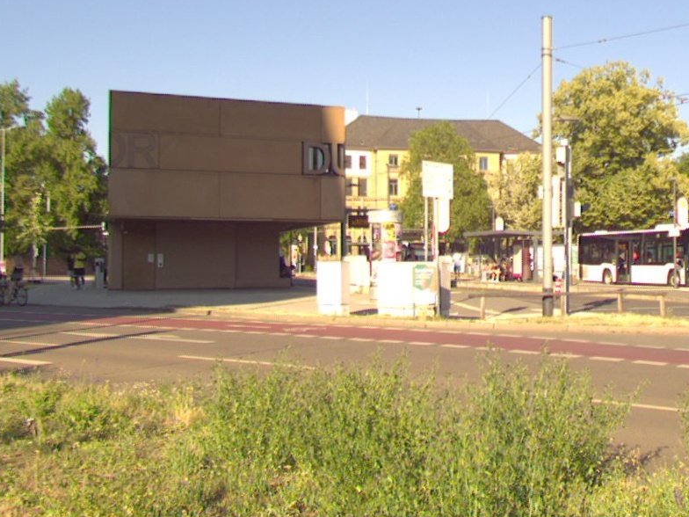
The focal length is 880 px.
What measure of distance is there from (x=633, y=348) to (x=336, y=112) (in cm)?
2494

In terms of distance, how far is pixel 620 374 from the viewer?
11.0m

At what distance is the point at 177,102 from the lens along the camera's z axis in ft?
116

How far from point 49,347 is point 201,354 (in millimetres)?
3520

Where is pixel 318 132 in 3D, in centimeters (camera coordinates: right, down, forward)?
(-98, -511, 3680)

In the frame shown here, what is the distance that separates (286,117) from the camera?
36474mm

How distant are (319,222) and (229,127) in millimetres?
5137

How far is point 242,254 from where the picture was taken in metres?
40.1

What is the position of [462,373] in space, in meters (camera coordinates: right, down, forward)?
(1.57, 1.47, 11.51)

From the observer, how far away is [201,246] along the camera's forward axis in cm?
3918

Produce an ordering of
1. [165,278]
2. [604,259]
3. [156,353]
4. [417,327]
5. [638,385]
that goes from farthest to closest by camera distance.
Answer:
[604,259]
[165,278]
[417,327]
[156,353]
[638,385]

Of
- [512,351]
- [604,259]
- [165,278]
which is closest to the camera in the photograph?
[512,351]

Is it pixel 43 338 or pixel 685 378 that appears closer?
pixel 685 378

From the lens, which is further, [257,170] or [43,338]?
[257,170]

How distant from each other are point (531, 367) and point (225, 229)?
28823 mm

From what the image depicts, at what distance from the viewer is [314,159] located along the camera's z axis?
3695 centimetres

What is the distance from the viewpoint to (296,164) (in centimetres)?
3656

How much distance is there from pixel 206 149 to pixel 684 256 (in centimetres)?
2080

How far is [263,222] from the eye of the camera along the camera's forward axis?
3621cm

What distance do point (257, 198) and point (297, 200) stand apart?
5.22 ft

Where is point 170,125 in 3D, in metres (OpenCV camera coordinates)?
(-6.58, -5.06, 35.39)

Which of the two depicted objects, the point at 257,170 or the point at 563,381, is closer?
the point at 563,381

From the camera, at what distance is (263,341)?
16.4 metres
